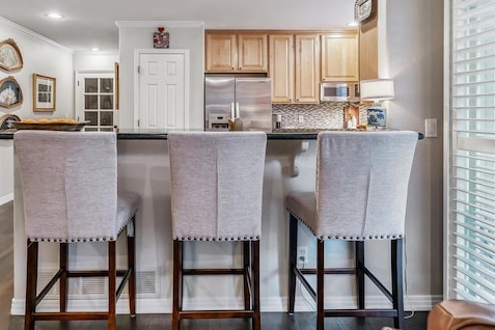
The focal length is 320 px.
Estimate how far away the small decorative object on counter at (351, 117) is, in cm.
477.0
